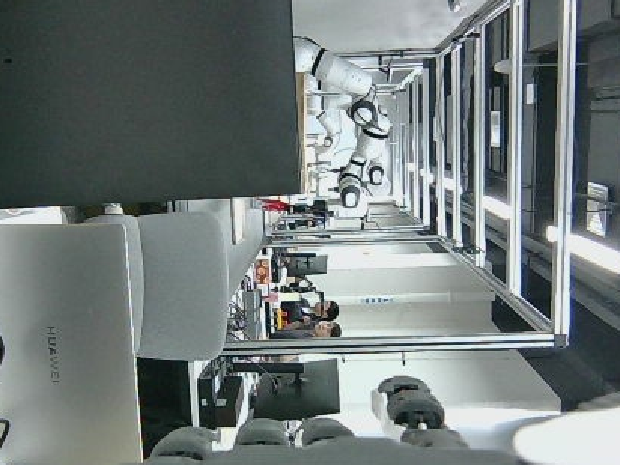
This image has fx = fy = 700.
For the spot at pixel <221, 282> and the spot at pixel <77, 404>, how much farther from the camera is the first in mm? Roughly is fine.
577 millimetres
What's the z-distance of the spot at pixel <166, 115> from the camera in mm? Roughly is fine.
668 millimetres
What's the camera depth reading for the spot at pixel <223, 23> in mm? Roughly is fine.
648 millimetres
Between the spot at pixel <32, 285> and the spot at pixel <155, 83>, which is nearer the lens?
the spot at pixel <155, 83>
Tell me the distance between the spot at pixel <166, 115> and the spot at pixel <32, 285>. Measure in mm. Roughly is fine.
263 millimetres
